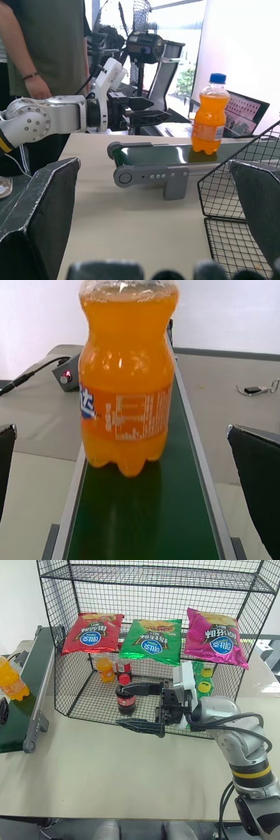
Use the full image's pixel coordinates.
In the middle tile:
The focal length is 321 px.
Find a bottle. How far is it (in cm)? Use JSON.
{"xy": [127, 362], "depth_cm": 18.8}
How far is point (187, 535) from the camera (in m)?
0.167
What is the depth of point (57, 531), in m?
0.176
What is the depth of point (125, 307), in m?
0.178
